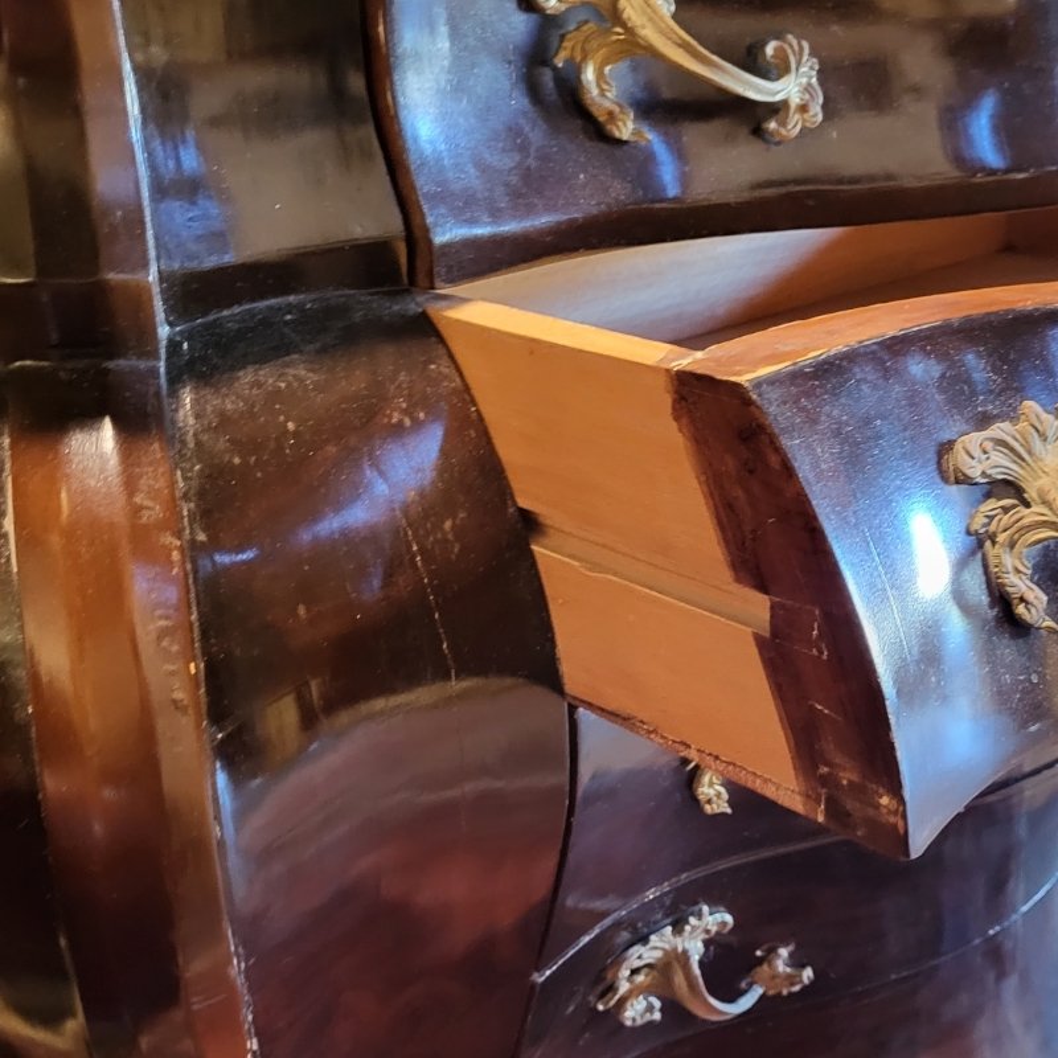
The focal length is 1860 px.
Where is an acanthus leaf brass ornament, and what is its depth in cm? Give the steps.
Position in the image: (685, 974)
Edges: (606, 981), (810, 968)
Size in the image = sqrt((810 - 606)^2 + (981 - 968)^2) = 204 px
Actual size ≈ 10.5 cm
Distance from the camera = focal length * actual size / size in the image = 1860 * 10.5 / 204 = 95.7 cm
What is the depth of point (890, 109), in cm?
92.0
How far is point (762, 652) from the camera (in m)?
0.715
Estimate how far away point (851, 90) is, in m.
0.907
